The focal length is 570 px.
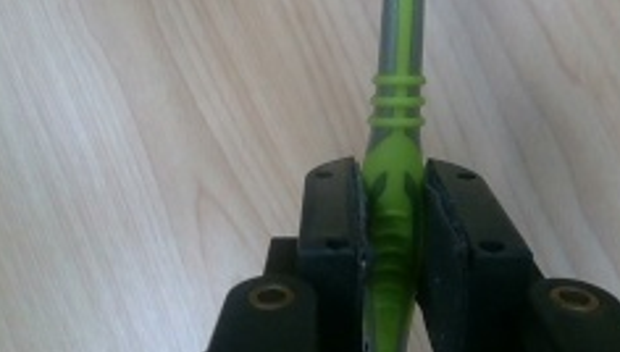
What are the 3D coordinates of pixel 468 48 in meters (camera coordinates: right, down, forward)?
(0.053, -0.043, 0.190)

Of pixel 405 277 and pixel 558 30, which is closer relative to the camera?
pixel 405 277

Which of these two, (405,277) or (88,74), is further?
(88,74)

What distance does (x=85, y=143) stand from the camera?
189 mm

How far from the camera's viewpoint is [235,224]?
0.603 ft

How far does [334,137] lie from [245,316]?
0.123 meters

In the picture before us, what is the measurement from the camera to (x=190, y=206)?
185 mm

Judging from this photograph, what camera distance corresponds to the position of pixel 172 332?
0.590ft

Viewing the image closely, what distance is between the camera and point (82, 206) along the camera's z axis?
186mm

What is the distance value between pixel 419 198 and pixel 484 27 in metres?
0.113

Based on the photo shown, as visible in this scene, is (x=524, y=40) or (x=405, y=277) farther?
(x=524, y=40)

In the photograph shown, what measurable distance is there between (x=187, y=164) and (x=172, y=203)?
0.54 inches

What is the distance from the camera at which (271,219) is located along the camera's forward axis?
18.4 cm

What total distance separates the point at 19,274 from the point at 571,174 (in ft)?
0.590

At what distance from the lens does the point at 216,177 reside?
186mm

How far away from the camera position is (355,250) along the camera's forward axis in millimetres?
76

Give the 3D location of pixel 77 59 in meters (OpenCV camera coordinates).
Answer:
(-0.077, -0.039, 0.193)

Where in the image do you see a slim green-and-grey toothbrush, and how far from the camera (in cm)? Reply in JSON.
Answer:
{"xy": [400, 77], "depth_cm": 9.6}
